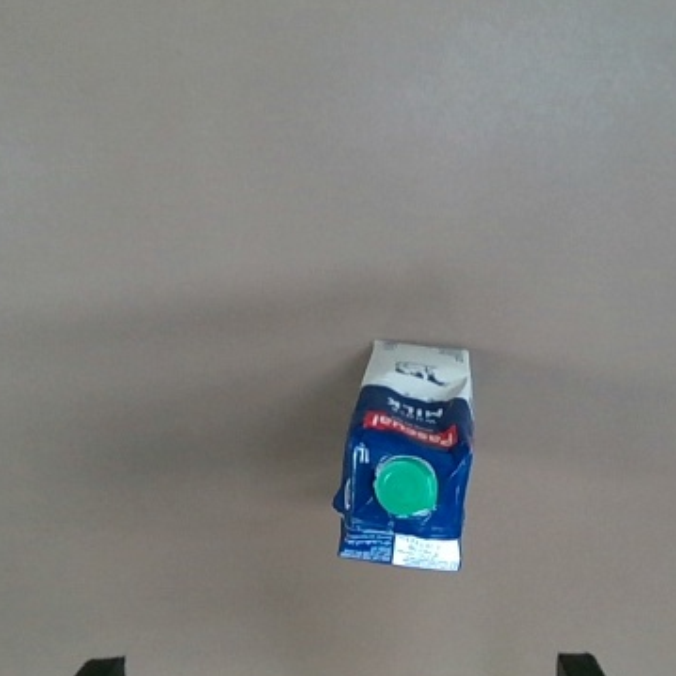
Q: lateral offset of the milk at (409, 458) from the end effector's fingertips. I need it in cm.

right by 2.3

